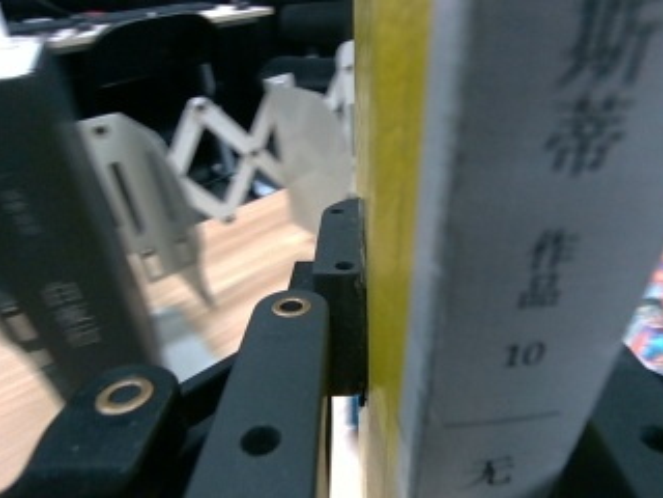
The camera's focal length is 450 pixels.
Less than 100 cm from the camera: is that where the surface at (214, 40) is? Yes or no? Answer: No
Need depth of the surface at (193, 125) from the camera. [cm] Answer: 35.3
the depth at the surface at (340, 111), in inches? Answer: 16.7
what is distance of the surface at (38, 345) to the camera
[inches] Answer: 7.8
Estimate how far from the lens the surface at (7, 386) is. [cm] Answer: 33.0
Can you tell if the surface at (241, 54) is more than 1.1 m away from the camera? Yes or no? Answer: Yes
